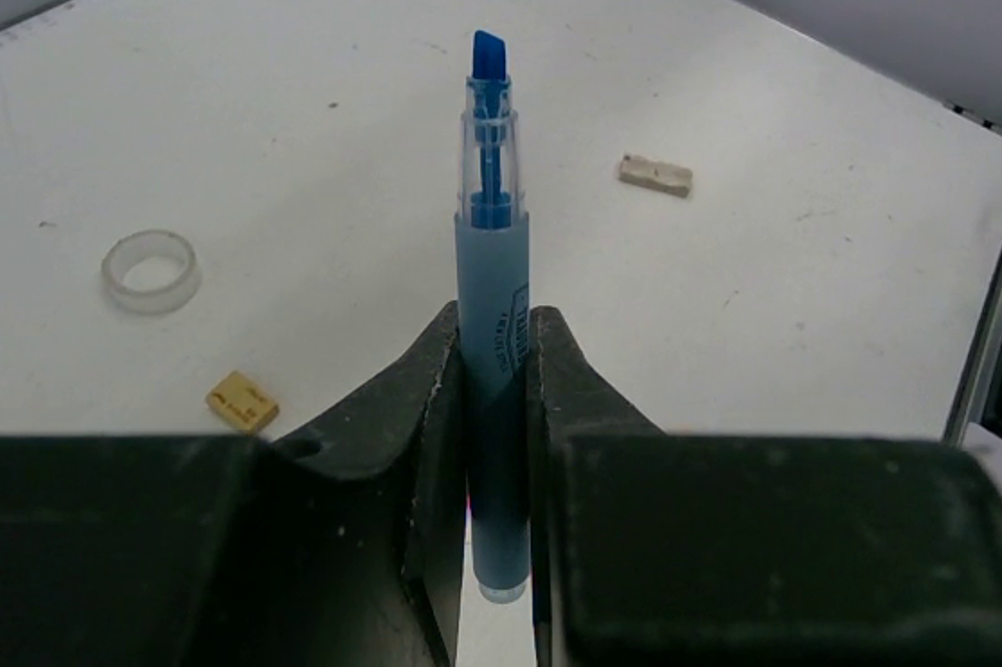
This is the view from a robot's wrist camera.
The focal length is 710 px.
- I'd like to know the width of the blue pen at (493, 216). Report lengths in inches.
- approximately 0.4 inches
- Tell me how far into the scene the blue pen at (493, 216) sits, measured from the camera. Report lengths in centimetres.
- approximately 10.0 centimetres
